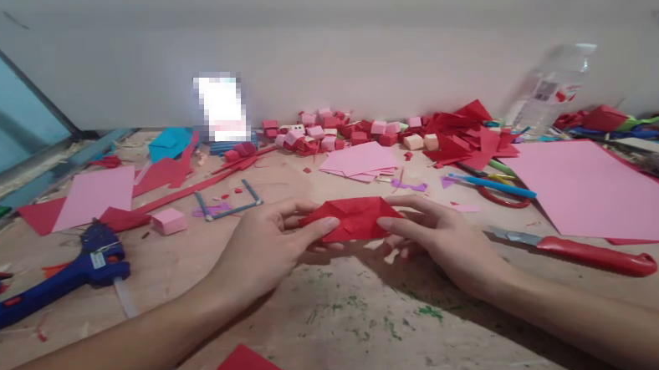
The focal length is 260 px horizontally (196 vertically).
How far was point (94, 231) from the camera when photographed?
313 mm

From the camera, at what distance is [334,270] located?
291 mm

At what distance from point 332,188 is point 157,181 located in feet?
0.942

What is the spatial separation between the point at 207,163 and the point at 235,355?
0.379 m

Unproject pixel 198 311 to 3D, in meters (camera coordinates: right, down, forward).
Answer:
(-0.092, 0.118, 0.190)

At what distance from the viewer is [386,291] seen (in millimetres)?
268

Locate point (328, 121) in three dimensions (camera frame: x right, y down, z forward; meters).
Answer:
(-0.001, -0.175, 0.541)

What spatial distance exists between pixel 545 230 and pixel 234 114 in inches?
23.10

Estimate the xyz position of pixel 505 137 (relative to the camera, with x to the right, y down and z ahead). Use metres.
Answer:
(0.358, -0.127, 0.523)

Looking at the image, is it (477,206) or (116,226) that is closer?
(116,226)

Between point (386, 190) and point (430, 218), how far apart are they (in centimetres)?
14.2

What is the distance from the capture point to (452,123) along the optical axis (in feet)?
1.736

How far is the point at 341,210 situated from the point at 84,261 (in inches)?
10.83

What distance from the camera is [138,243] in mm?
326

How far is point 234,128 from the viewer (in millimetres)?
554

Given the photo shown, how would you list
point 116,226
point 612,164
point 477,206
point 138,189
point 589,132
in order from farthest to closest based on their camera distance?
point 589,132
point 612,164
point 138,189
point 477,206
point 116,226

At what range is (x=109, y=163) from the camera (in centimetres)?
46.8

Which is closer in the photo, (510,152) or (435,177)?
(435,177)

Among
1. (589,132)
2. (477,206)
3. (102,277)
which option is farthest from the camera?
(589,132)

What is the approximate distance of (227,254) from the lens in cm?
22.6

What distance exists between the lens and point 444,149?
49.2 centimetres

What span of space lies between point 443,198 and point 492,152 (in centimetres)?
19.5

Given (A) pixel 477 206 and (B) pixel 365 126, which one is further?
(B) pixel 365 126
